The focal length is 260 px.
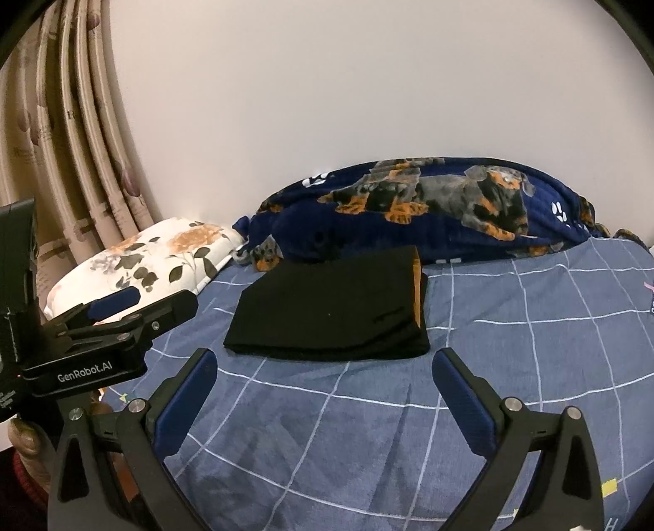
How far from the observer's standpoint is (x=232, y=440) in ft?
0.80

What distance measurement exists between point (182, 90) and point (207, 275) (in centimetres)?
61.6

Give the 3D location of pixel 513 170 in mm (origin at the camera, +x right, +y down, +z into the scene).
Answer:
(396, -205, 408)

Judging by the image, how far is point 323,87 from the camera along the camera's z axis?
0.50m

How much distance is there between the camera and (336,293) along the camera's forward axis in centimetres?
40.0

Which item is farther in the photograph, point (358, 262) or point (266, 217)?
point (266, 217)

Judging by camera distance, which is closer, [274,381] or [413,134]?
[274,381]

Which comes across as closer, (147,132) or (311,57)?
(311,57)

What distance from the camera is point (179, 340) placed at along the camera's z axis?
0.44 m

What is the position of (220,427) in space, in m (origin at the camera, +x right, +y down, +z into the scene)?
(-0.139, 0.209, 0.263)

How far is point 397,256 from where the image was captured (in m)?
0.39

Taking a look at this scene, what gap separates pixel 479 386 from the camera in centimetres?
7.3

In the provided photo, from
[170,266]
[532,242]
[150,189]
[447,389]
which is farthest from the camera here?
[150,189]

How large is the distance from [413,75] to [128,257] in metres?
0.88

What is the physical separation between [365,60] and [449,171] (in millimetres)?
315

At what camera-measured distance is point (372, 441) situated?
21.4 cm

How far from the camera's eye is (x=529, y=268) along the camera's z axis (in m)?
0.35

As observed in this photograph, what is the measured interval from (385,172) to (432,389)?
44.9cm

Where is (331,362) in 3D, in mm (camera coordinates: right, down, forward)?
(6, 130, 325)

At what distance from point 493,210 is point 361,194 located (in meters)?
0.26

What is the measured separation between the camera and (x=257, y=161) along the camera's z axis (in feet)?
2.17

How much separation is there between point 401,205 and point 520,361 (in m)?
0.33

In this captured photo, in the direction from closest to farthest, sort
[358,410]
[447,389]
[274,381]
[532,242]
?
[447,389]
[358,410]
[274,381]
[532,242]
